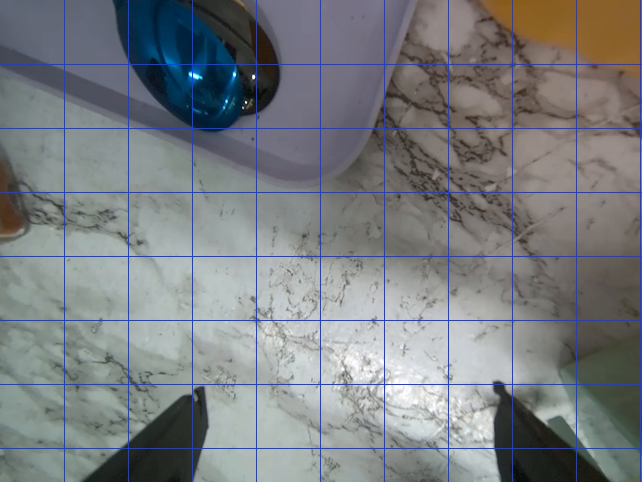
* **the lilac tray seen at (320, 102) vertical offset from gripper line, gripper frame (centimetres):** 7.7 up
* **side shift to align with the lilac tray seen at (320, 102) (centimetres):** 0.9 to the left
